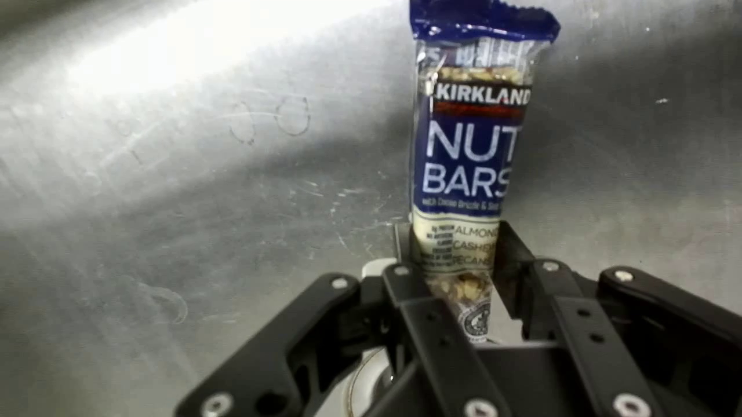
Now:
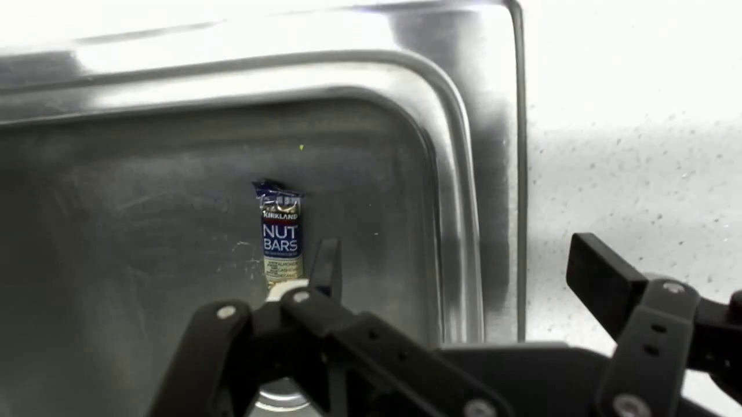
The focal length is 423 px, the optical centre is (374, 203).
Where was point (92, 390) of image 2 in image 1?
out of view
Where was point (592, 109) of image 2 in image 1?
out of view
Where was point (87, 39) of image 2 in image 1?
out of view
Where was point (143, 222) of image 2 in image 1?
[144, 190]
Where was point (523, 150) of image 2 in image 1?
out of view
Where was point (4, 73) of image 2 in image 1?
out of view
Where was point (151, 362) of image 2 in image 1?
out of view
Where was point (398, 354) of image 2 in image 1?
on the gripper
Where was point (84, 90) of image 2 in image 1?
out of view
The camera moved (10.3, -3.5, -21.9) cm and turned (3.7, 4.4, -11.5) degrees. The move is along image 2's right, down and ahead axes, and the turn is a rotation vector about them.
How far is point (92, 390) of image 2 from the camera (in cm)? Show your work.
Match in image 1: out of view, so can't triangulate
Estimated depth ≈ 43.1 cm
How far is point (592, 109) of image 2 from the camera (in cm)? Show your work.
Match in image 1: out of view, so can't triangulate
Estimated depth ≈ 22.7 cm
